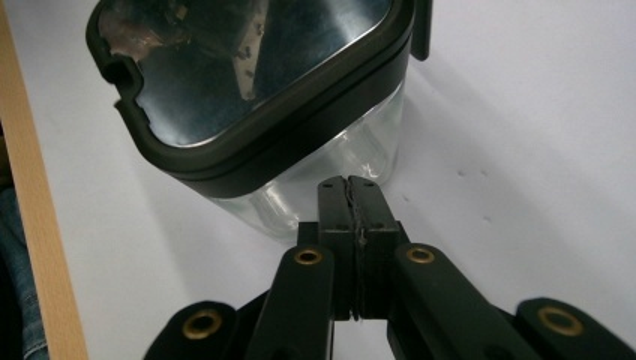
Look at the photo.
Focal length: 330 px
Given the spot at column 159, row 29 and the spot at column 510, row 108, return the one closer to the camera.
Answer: spot at column 159, row 29
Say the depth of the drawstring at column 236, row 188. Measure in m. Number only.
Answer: Not in the image
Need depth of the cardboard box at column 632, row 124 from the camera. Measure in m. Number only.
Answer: No cardboard box in this image
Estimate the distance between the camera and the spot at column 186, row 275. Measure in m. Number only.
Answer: 0.152
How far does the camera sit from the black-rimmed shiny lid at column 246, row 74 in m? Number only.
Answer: 0.075
